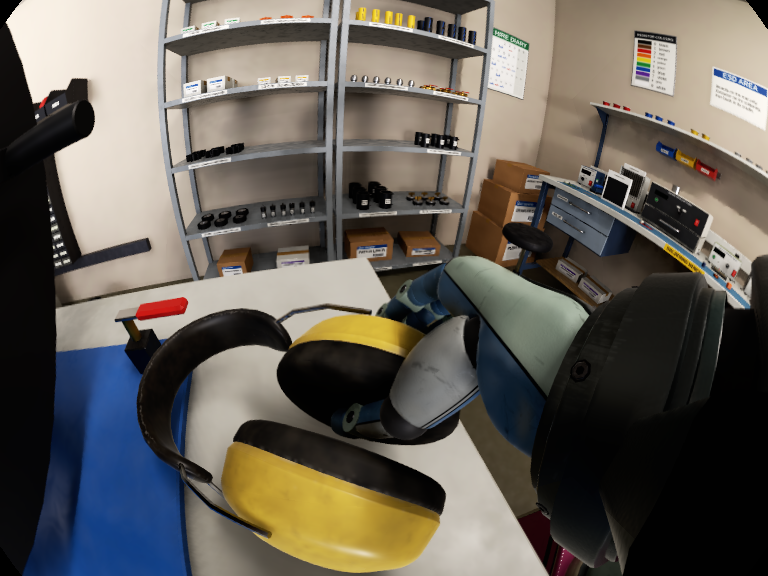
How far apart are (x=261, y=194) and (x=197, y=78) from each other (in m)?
0.948

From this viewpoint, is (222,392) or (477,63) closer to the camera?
(222,392)

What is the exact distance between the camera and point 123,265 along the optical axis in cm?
153.0

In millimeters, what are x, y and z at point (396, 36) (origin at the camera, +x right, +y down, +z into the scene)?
(71, -1429, 1129)

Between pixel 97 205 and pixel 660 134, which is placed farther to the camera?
pixel 97 205

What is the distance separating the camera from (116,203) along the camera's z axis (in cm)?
127.6

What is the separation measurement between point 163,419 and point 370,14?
2141mm

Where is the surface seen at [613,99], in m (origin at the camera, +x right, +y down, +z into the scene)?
(1.779, -1.461, 1.276)

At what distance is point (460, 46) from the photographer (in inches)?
45.96

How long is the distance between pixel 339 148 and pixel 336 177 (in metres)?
0.164

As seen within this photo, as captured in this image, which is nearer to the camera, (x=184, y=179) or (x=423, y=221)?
(x=184, y=179)

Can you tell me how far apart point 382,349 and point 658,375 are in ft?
0.332

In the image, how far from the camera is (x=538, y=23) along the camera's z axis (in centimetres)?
138.8

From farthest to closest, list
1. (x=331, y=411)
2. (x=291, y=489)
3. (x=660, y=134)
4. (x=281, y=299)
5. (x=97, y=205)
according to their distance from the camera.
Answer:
(x=97, y=205) > (x=660, y=134) > (x=281, y=299) > (x=331, y=411) > (x=291, y=489)

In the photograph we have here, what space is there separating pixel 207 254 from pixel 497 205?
89.46 inches

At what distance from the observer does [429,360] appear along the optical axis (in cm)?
7.7

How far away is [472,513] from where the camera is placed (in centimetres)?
15.6

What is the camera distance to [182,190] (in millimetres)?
1471

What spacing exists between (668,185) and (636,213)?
408 mm

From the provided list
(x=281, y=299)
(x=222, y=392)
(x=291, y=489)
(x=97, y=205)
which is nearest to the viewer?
(x=291, y=489)

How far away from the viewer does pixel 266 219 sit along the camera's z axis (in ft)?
4.856

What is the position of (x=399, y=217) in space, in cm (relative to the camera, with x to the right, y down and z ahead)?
(12.4, -56.6, 218.9)

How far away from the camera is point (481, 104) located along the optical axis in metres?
1.401
